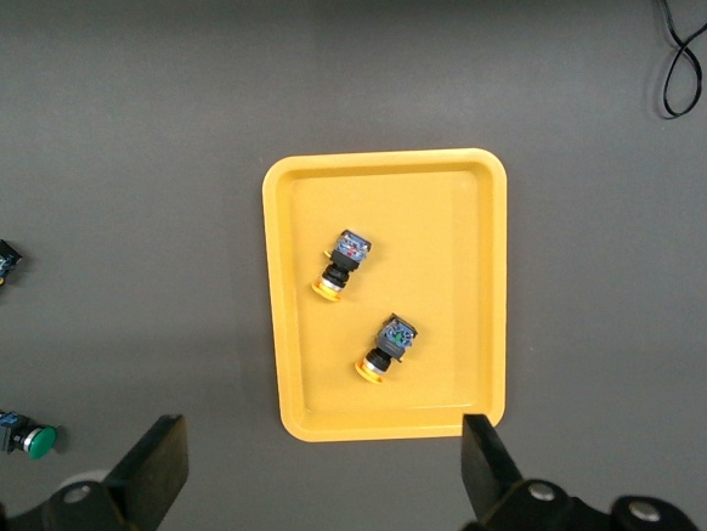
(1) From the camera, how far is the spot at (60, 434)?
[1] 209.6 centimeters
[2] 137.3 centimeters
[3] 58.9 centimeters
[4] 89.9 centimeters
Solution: [3] 58.9 centimeters
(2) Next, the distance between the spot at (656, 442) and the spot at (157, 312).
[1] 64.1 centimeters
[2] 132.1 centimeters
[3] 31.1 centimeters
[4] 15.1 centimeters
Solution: [1] 64.1 centimeters
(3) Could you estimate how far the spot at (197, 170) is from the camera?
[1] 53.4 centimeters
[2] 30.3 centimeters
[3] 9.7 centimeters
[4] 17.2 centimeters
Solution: [1] 53.4 centimeters
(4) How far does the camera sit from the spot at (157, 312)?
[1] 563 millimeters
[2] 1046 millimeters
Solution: [1] 563 millimeters
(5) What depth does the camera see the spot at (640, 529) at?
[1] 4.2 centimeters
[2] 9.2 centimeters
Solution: [2] 9.2 centimeters
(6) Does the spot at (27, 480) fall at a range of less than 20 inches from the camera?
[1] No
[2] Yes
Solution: [1] No
